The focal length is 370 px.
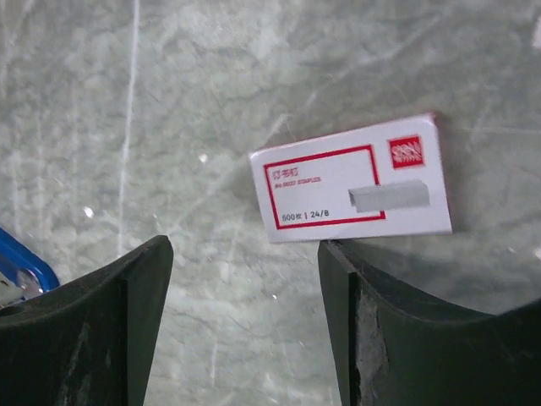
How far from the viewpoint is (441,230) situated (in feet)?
0.400

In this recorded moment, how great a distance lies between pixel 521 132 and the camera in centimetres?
11.3

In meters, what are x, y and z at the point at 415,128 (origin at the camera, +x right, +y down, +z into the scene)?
(0.046, -0.023, 0.117)

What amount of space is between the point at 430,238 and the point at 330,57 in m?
0.075

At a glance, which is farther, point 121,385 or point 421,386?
point 121,385

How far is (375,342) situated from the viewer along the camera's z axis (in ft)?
0.263

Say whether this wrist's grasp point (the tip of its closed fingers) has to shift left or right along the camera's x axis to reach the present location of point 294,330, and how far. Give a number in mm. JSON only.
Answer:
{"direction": "right", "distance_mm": 22}

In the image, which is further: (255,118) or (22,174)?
(22,174)

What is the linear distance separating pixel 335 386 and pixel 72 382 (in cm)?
13.3

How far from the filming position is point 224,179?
168mm

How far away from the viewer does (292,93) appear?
0.468ft

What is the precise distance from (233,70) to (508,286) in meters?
0.130

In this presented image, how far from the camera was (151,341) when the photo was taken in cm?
12.2

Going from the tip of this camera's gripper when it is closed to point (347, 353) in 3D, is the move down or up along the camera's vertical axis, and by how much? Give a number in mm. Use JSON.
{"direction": "down", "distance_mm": 25}

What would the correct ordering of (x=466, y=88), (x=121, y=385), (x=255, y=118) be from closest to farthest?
(x=121, y=385) < (x=466, y=88) < (x=255, y=118)

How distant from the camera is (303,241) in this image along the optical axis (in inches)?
6.06

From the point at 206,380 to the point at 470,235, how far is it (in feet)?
0.538

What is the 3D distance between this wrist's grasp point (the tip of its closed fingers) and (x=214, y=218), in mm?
34

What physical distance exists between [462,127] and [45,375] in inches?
5.07

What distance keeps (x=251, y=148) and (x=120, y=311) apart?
8.7 cm

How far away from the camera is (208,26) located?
150mm

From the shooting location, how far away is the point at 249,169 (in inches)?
6.31

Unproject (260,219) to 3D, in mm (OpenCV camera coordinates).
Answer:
(-5, 7, 165)

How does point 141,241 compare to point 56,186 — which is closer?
point 141,241

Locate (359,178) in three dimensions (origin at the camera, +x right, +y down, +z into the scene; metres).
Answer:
(0.031, -0.008, 0.130)

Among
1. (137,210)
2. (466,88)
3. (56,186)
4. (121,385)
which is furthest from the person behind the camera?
(56,186)

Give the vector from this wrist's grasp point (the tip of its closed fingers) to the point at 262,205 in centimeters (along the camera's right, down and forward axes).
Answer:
(0.7, -1.7, 0.4)
